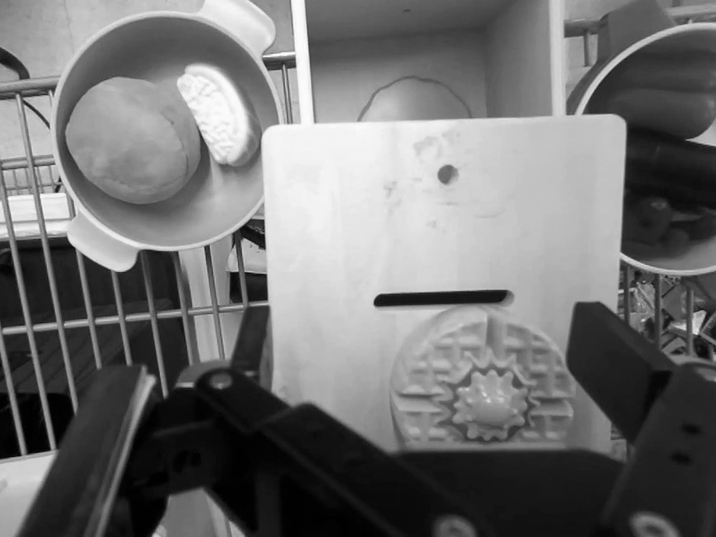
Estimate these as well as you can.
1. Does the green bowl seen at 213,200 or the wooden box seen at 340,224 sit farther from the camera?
The green bowl lies farther out.
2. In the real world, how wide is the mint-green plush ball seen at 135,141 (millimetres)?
Approximately 64 millimetres.
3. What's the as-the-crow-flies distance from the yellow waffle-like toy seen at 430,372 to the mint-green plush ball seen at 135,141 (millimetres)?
It's about 173 millimetres.
